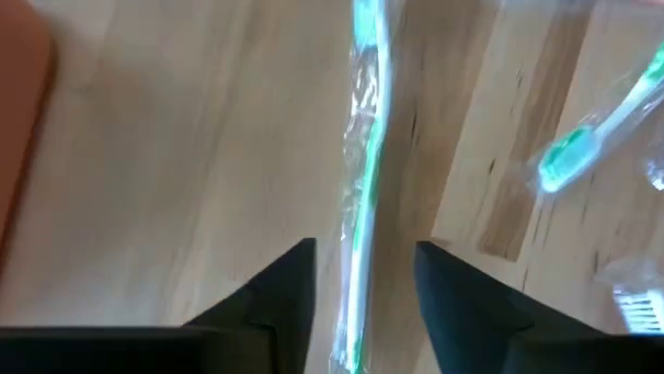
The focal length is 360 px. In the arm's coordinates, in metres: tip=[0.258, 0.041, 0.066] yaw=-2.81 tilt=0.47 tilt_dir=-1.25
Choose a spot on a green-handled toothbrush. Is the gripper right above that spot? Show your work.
Green-handled toothbrush: pixel (363, 208)
Going straight down, the gripper lands at: (356, 256)
Error right in the image ≈ 0.003 m
Error up in the image ≈ 0.022 m
Image right, in the arm's axes = (cos(yaw), sin(yaw)) = (cos(-2.81), sin(-2.81)) = (-0.946, -0.326)
Image up, in the arm's axes = (-sin(yaw), cos(yaw)) = (0.326, -0.946)
Move = error right · image right + error up · image up = 0.003 · (-0.946, -0.326) + 0.022 · (0.326, -0.946) = (0.004, -0.022) m
Goal = tip + move = (0.258, 0.041) + (0.004, -0.022) = (0.262, 0.019) m
Length of the move = √(0.004² + (-0.022)²) = 0.022 m
Lined up (within 0.02 m)? 0.022 ≥ 0.02, so no
